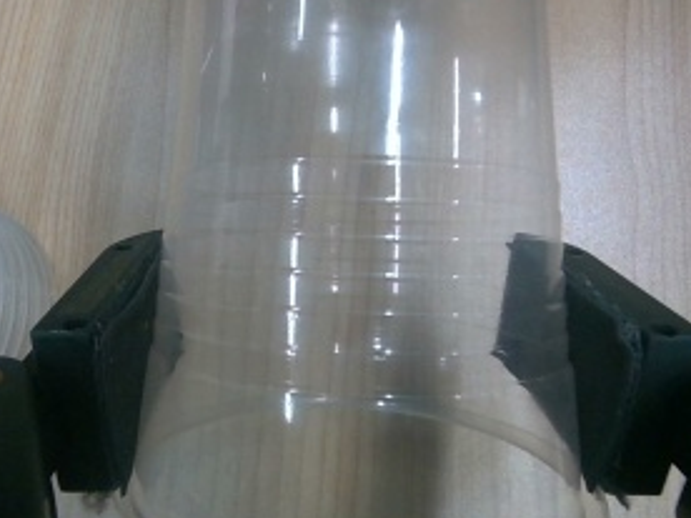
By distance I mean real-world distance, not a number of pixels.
Please compute the straight-line distance between the spot at pixel (116, 271) and the spot at pixel (21, 284).
Answer:
roughly 69 mm
camera to the spot at pixel (116, 271) distance pls
Answer:
roughly 85 mm
How far is the spot at pixel (617, 236) from me, looking through this camera?
Answer:
roughly 148 mm
How far are the spot at pixel (23, 156) and the spot at pixel (617, 236) from each other?
Answer:
roughly 172 mm
How much farther than the spot at pixel (21, 284) is the spot at pixel (592, 41) from the camera?
Answer:
roughly 26 mm
